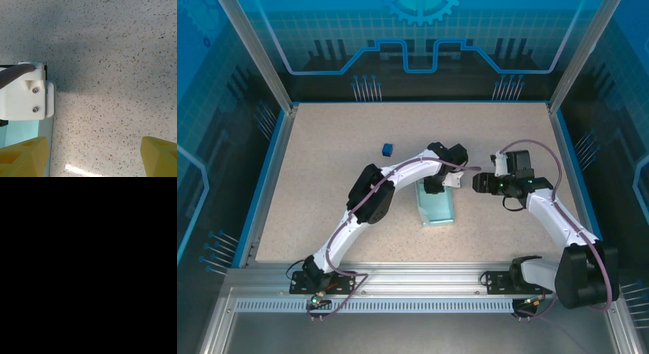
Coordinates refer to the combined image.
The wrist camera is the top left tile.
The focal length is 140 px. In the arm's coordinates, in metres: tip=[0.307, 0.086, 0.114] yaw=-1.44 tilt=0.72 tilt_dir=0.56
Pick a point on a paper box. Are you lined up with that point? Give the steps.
Paper box: at (23, 131)
Spot straight below the gripper: (121, 129)
Error right in the picture ≈ -0.168 m
Error up in the picture ≈ -0.006 m
Picture right, in the arm's axes = (cos(yaw), sin(yaw)) = (cos(-1.44), sin(-1.44)) = (0.130, -0.991)
Picture up, in the arm's axes = (-sin(yaw), cos(yaw)) = (0.991, 0.130)
Move = error right * picture right + error up * picture up = -0.168 * (0.130, -0.991) + (-0.006) * (0.991, 0.130) = (-0.028, 0.166) m
Goal = tip + move = (0.307, 0.086) + (-0.028, 0.166) = (0.279, 0.252) m
Length of the move = sqrt((-0.028)^2 + 0.166^2) = 0.168 m
Lined up (within 0.02 m)? 0.168 >= 0.02, so no
